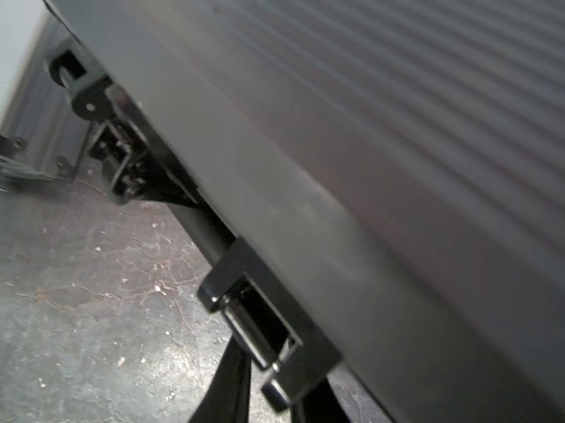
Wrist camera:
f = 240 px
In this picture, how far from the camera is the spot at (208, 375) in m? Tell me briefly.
Looks like 0.161 m.
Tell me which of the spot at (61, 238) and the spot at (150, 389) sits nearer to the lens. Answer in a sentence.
Pretty sure it's the spot at (150, 389).
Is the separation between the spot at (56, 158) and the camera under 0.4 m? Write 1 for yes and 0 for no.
1
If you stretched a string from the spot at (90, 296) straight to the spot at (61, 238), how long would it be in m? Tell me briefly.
Best guess: 0.066 m.
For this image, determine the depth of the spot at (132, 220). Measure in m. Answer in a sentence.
I'd say 0.201 m.
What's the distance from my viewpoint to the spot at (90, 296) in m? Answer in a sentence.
The depth is 0.191 m.
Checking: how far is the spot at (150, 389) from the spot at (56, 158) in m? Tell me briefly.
roughly 0.205 m
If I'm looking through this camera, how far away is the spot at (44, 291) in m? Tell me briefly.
Estimated at 0.201 m.
